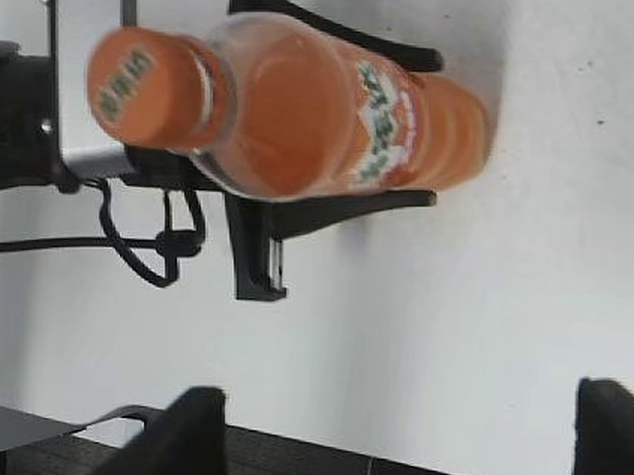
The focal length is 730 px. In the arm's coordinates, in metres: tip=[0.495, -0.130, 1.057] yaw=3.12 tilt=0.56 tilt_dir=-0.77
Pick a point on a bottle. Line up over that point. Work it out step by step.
Bottle: pixel (282, 111)
Spot straight below the gripper: (618, 308)
Error right in the image ≈ -0.075 m
Error up in the image ≈ 0.072 m
Image right, in the arm's axes = (cos(yaw), sin(yaw)) = (cos(3.12), sin(3.12)) = (-1.000, 0.022)
Image up, in the arm's axes = (-sin(yaw), cos(yaw)) = (-0.022, -1.000)
Move = error right * image right + error up * image up = -0.075 * (-1.000, 0.022) + 0.072 * (-0.022, -1.000) = (0.073, -0.074) m
Goal = tip + move = (0.495, -0.130) + (0.073, -0.074) = (0.568, -0.204) m
Length of the move = sqrt(0.073^2 + (-0.074)^2) = 0.104 m
Lined up to begin with (within 0.02 m)? 0.104 >= 0.02, so no
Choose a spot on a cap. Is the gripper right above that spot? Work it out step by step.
Cap: pixel (159, 93)
Spot straight below the gripper: (618, 308)
Error right in the image ≈ -0.085 m
Error up in the image ≈ 0.071 m
Image right, in the arm's axes = (cos(yaw), sin(yaw)) = (cos(3.12), sin(3.12)) = (-1.000, 0.022)
Image up, in the arm's axes = (-sin(yaw), cos(yaw)) = (-0.022, -1.000)
Move = error right * image right + error up * image up = -0.085 * (-1.000, 0.022) + 0.071 * (-0.022, -1.000) = (0.083, -0.073) m
Goal = tip + move = (0.495, -0.130) + (0.083, -0.073) = (0.578, -0.203) m
Length of the move = sqrt(0.083^2 + (-0.073)^2) = 0.111 m
Lined up (within 0.02 m)? 0.111 >= 0.02, so no
